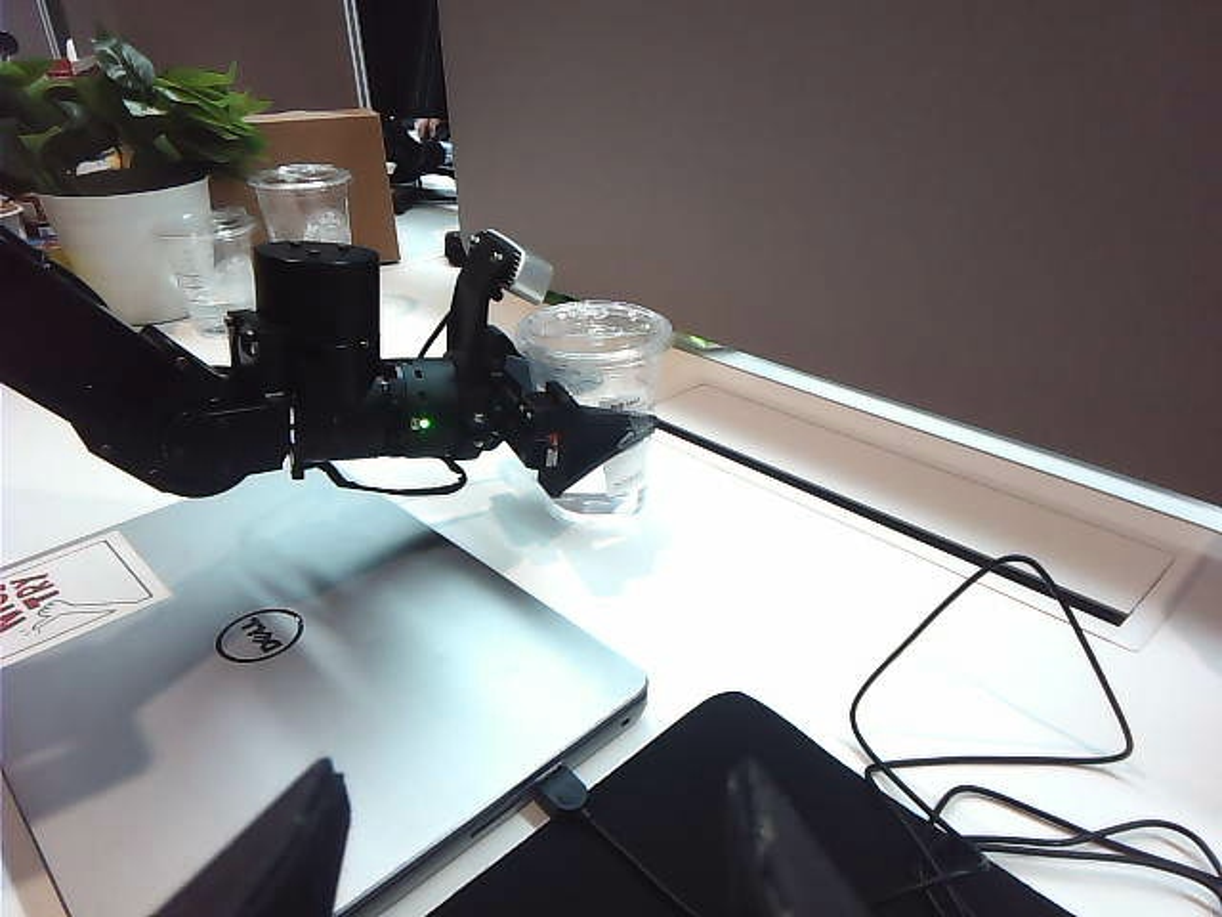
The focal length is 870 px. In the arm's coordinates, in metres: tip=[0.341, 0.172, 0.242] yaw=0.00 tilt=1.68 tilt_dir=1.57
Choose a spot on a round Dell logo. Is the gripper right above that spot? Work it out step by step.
Round Dell logo: pixel (260, 635)
Spot straight below the gripper: below the image
Gap right in the image ~ -0.169 m
Gap up in the image ~ 0.275 m
Image right, in the arm's axes = (cos(yaw), sin(yaw)) = (cos(0.00), sin(0.00)) = (1.000, 0.000)
Image up, in the arm's axes = (-sin(yaw), cos(yaw)) = (0.000, 1.000)
Move = gap right * image right + gap up * image up = -0.169 * (1.000, 0.000) + 0.275 * (0.000, 1.000) = (-0.169, 0.275) m
New position = tip + move = (0.341, 0.172) + (-0.169, 0.275) = (0.172, 0.447) m
Length of the move = sqrt((-0.169)**2 + 0.275**2) = 0.323 m
Lined up (within 0.02 m)? 0.323 >= 0.02, so no
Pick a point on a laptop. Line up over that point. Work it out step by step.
Laptop: pixel (308, 625)
Spot straight below the gripper: below the image
Gap right in the image ~ -0.148 m
Gap up in the image ~ 0.282 m
Image right, in the arm's axes = (cos(yaw), sin(yaw)) = (cos(0.00), sin(0.00)) = (1.000, 0.000)
Image up, in the arm's axes = (-sin(yaw), cos(yaw)) = (0.000, 1.000)
Move = gap right * image right + gap up * image up = -0.148 * (1.000, 0.000) + 0.282 * (0.000, 1.000) = (-0.148, 0.282) m
New position = tip + move = (0.341, 0.172) + (-0.148, 0.282) = (0.193, 0.454) m
Length of the move = sqrt((-0.148)**2 + 0.282**2) = 0.318 m
Lined up to begin with (within 0.02 m)? 0.318 >= 0.02, so no
